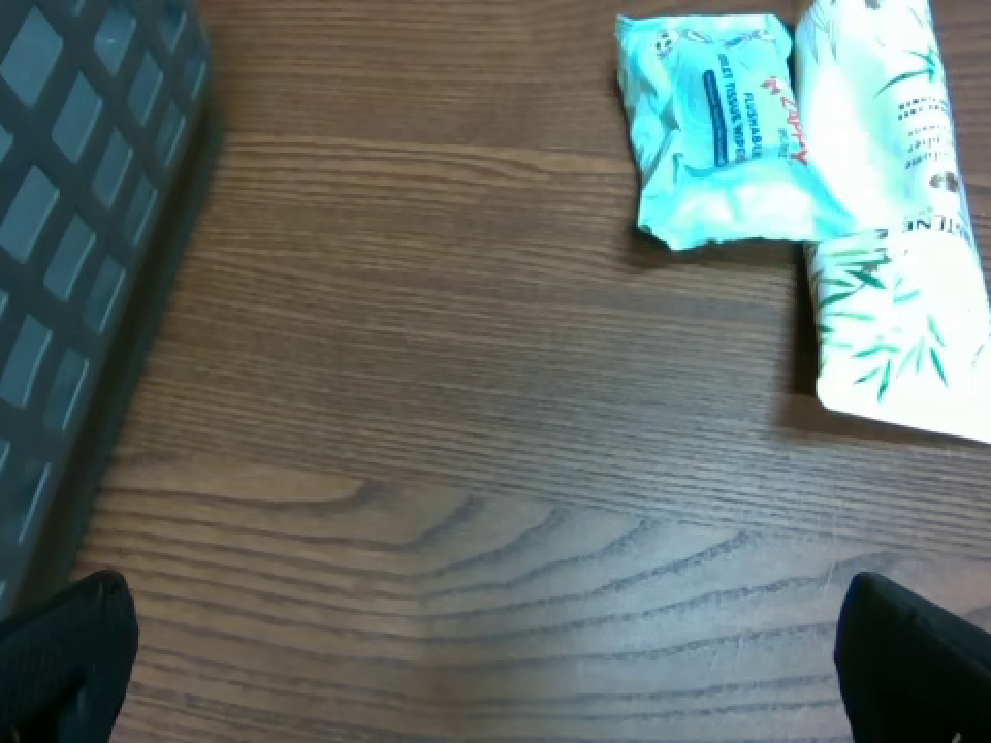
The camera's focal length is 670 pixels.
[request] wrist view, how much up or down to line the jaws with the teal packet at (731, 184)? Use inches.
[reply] up 1.0
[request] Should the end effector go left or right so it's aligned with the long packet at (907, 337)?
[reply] right
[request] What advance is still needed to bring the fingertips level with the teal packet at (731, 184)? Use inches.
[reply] 7.3
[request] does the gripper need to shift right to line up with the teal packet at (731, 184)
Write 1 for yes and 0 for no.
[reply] 1
